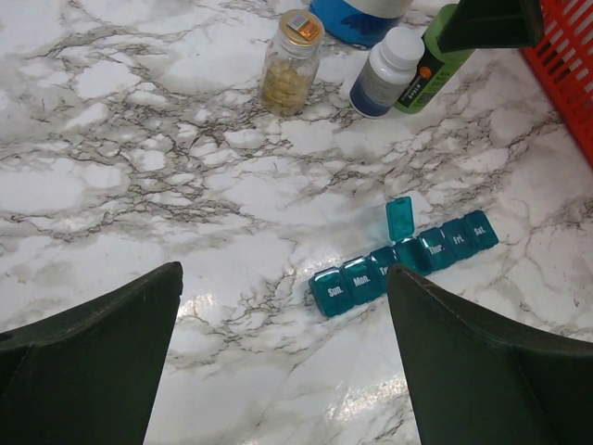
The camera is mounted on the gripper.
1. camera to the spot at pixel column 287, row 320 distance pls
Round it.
32 cm
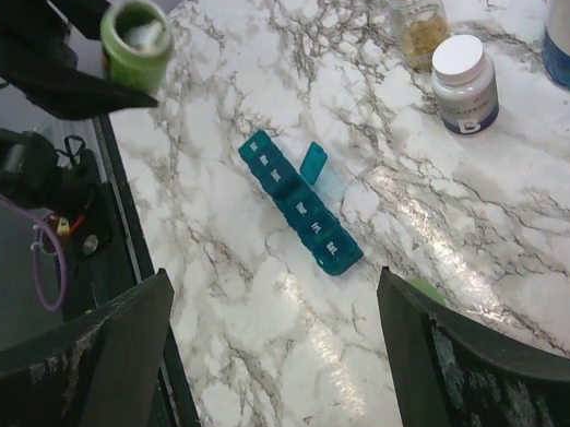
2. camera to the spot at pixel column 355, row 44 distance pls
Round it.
52 cm
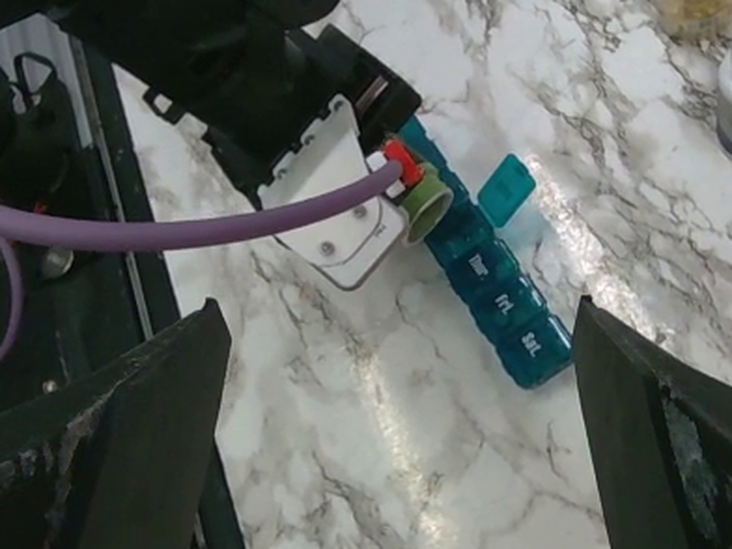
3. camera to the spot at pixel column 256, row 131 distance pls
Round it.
34 cm
